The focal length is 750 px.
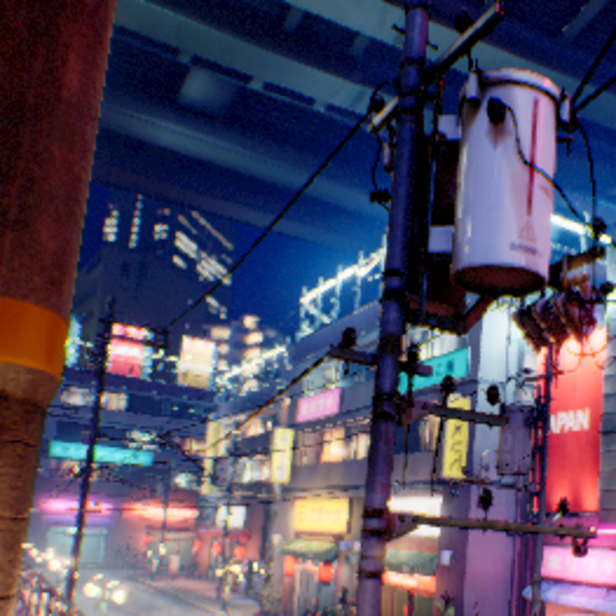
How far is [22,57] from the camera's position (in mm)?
4638

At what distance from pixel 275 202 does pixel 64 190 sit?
48.6 meters

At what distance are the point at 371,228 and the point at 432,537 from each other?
115ft

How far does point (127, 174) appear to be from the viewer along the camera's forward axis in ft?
165

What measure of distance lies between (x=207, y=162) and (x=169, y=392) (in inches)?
1104

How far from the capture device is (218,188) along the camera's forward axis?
51.7 m

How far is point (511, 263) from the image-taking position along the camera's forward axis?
5.65 m

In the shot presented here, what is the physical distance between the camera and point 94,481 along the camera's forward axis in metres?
65.5

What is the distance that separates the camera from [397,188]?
21.4 ft

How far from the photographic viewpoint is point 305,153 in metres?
46.8

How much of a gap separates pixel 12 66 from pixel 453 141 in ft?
10.8

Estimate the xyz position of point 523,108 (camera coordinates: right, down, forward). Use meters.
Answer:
(1.73, -1.55, 6.00)

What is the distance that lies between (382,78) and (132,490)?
44.0 meters

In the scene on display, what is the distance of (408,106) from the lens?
6721 millimetres

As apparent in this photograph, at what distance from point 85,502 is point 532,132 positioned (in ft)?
55.7

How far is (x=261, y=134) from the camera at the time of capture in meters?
46.0

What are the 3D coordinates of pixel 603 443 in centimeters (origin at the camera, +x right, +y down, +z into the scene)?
(756, 343, 1788)

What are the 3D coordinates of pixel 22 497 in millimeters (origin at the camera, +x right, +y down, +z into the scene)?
(-1461, 1042, 4308)
